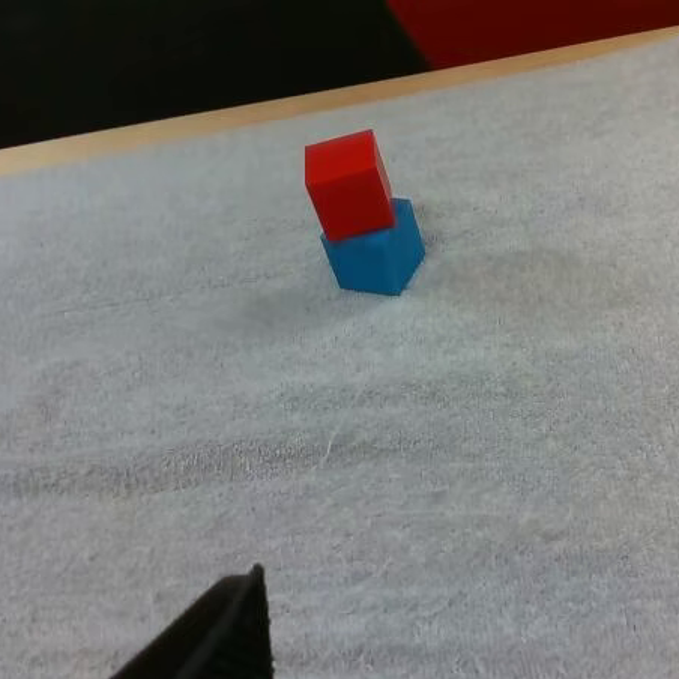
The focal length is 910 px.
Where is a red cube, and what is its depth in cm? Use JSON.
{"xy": [346, 181], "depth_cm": 47.5}
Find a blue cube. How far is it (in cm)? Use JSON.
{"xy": [376, 262], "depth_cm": 50.7}
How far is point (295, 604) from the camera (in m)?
0.39
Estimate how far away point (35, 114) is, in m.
1.04
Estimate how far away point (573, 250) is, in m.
0.51
